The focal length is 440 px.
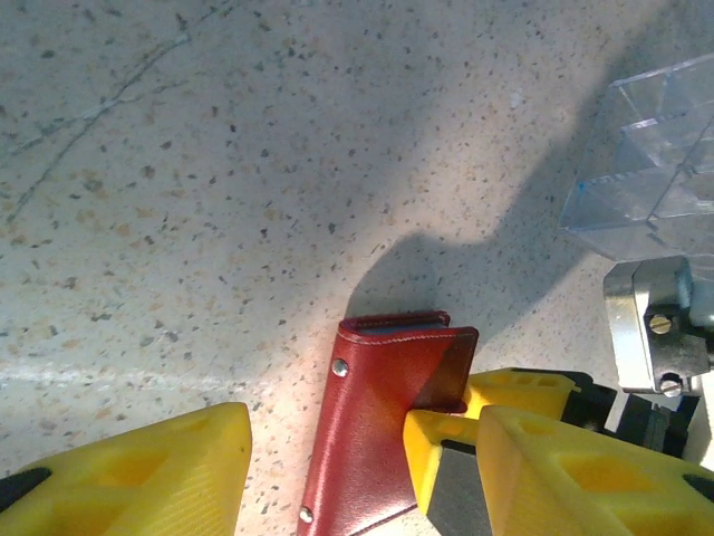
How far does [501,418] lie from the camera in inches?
3.15

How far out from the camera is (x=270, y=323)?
16.1 centimetres

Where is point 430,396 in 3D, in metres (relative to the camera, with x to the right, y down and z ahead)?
(0.034, 0.060, 0.203)

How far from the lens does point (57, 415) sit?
0.12m

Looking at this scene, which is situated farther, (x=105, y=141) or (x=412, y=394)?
(x=412, y=394)

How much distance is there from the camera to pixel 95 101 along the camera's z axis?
109 mm

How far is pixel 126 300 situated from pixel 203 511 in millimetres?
79

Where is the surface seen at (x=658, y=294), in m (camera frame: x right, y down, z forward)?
(0.095, 0.008, 0.136)

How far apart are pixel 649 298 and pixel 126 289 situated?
16.1cm

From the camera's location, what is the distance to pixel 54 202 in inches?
4.33

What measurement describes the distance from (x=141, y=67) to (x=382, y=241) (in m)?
0.11

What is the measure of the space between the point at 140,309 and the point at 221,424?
0.07 metres

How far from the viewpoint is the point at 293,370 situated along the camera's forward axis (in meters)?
0.17

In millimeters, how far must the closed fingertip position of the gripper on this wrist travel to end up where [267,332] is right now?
77

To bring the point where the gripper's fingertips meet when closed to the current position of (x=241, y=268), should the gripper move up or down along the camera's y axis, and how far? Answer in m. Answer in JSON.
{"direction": "up", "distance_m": 0.034}

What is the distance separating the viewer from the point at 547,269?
0.28m

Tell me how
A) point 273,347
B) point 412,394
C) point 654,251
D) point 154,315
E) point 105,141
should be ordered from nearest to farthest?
point 105,141, point 154,315, point 273,347, point 412,394, point 654,251

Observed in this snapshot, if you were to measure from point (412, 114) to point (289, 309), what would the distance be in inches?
3.58

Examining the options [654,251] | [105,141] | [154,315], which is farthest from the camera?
[654,251]

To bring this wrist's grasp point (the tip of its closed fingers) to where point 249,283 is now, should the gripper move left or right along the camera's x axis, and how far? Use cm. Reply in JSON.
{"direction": "left", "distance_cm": 3.9}

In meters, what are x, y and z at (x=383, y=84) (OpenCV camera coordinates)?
(0.010, -0.068, 0.160)

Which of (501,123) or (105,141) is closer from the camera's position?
(105,141)

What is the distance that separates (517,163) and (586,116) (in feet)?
0.22

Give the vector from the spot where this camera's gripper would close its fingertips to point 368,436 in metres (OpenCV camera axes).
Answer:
(0.004, 0.038, 0.093)

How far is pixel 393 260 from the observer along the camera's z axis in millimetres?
190

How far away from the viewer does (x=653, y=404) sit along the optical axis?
17.5 cm

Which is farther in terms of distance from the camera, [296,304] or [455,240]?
[455,240]
